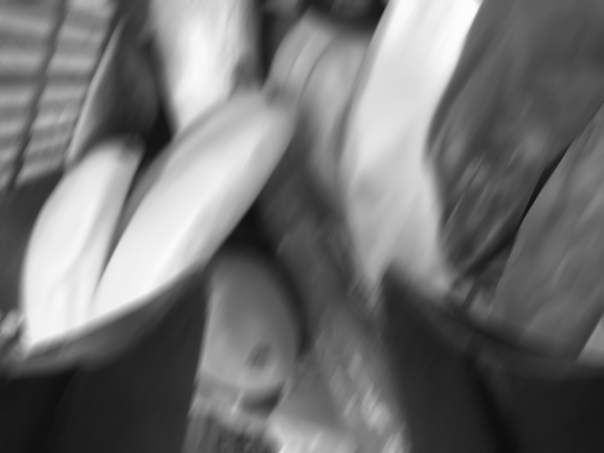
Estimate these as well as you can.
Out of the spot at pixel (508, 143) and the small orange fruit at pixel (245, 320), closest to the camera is the spot at pixel (508, 143).
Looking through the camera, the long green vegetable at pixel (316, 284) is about 18.5 centimetres away.
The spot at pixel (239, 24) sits 20.3 centimetres from the camera.
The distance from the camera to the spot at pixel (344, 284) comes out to 18.5 centimetres.
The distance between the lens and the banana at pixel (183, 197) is 15.0 centimetres.
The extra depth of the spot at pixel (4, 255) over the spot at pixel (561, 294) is 6.6 centimetres.
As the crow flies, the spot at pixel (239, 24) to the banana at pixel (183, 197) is 10.5 centimetres.
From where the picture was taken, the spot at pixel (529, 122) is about 12.9 centimetres away.
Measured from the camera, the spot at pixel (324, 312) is 18.4 centimetres away.
